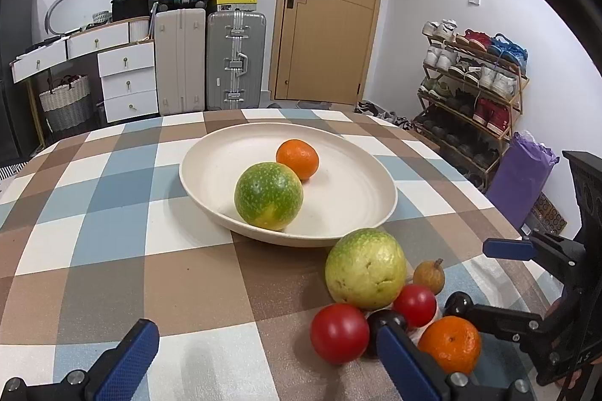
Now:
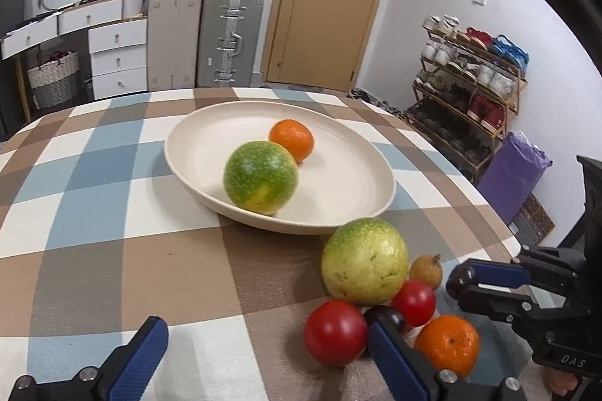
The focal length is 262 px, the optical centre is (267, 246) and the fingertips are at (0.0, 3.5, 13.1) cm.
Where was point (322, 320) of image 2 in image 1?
[327, 323]
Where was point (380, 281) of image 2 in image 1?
[376, 286]
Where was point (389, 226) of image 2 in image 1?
[385, 235]
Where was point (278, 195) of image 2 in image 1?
[284, 212]
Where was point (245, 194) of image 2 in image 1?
[254, 212]
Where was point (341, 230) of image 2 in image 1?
[341, 241]
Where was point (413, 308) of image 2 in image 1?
[413, 309]
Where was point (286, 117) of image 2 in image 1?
[291, 137]
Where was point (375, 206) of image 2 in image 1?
[378, 217]
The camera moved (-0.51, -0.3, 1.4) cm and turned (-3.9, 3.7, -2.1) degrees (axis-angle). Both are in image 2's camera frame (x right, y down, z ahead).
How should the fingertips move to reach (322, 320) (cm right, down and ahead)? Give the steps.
Match in image 1: (327, 323)
Lens distortion: small
Without the rotation = (327, 323) rotated by (3.9, -3.7, 2.1) degrees = (306, 305)
Parallax in x = 306 − 322 = -16 px
Pixels from centre = 306 − 267 = 39 px
Depth = (focal length × move right − pixels from centre × move ahead) / parallax = (262 × (-0.51) − 39 × 1.4) / (-16) = (-133.62 − 54.6) / (-16) = -188.22 / (-16) = 11.8 cm
Right of the camera ≈ 2.6 cm
Down from the camera ≈ 3.5 cm
From the fingertips = (right, down, depth) − fingertips = (2.6, 3.5, 11.8) − (0.0, 3.5, 13.1) = (2.6, 0.0, -1.3) cm
If I closed now, would that point be between the fingertips? maybe
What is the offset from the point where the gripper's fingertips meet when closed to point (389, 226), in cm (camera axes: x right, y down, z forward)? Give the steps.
Match in image 1: (385, 235)
Lens distortion: small
Without the rotation = (385, 235) rotated by (3.9, -3.7, 2.1) degrees = (366, 222)
Parallax in x = 366 − 389 = -23 px
Pixels from centre = 366 − 267 = 99 px
Depth = (focal length × move right − pixels from centre × move ahead) / parallax = (262 × (-0.51) − 99 × 1.4) / (-23) = (-133.62 − 138.6) / (-23) = -272.22 / (-23) = 11.8 cm
Right of the camera ≈ 5.9 cm
Down from the camera ≈ -1.0 cm
From the fingertips = (right, down, depth) − fingertips = (5.9, -1.0, 11.8) − (0.0, 3.5, 13.1) = (5.9, -4.5, -1.3) cm
If I closed now, would that point be between the fingertips? no
